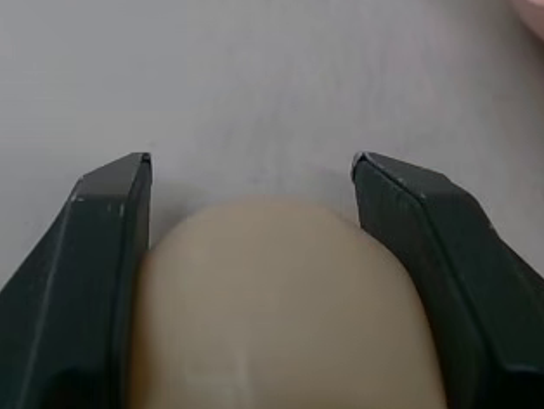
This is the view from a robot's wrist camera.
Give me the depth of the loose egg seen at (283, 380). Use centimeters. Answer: I'd say 6.8 centimeters.
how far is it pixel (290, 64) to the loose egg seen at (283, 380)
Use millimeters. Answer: About 67 millimeters, straight-line.
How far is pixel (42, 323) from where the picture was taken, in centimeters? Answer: Somewhere near 6.5 centimeters.
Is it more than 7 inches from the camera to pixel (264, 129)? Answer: Nope.
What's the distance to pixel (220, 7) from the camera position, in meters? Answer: Somewhere near 0.124 meters.
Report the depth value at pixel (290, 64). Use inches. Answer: Approximately 4.7 inches.
